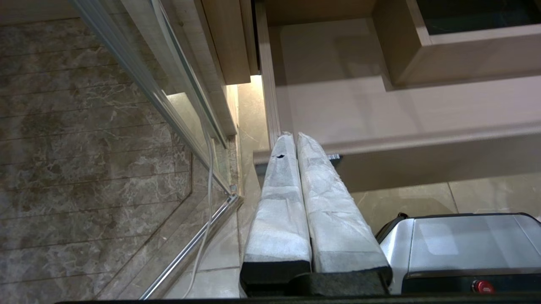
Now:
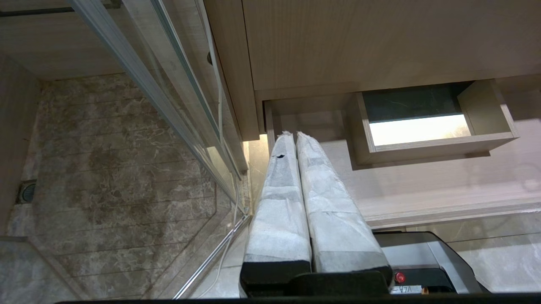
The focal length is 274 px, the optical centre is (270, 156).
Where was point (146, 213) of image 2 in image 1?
[94, 195]
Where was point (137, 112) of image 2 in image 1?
[91, 64]
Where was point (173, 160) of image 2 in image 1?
[136, 124]
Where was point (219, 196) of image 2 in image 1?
[196, 171]
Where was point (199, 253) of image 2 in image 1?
[164, 250]
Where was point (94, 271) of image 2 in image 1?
[12, 277]
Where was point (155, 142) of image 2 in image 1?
[113, 101]
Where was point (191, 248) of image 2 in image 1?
[155, 244]
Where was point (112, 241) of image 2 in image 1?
[43, 234]
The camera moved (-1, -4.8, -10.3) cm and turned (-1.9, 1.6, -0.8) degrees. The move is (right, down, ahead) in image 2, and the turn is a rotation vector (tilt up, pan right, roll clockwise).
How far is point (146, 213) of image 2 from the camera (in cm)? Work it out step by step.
Match in image 1: (94, 195)
Lens distortion: small
Without the rotation = (94, 195) rotated by (1.9, -1.6, 0.8) degrees = (83, 184)
Disparity in x = 83 − 146 = -63 px
Pixels from centre = 83 − 270 = -187 px
Depth = (focal length × move right − pixels from centre × move ahead) ÷ disparity = (274 × (-1) − (-187) × (-10.3)) ÷ (-63) = (-274 − 1926.1) ÷ (-63) = -2200.1 ÷ (-63) = 34.9 cm
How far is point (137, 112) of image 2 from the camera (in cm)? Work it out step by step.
Match in image 1: (91, 64)
Lens distortion: small
Without the rotation = (91, 64) rotated by (1.9, -1.6, 0.8) degrees = (79, 49)
Disparity in y = 49 − 112 = -63 px
Pixels from centre = 49 − 156 = -107 px
Depth = (focal length × move down − pixels from centre × move ahead) ÷ disparity = (274 × (-4.8) − (-107) × (-10.3)) ÷ (-63) = (-1315.2 − 1102.1) ÷ (-63) = -2417.3 ÷ (-63) = 38.4 cm
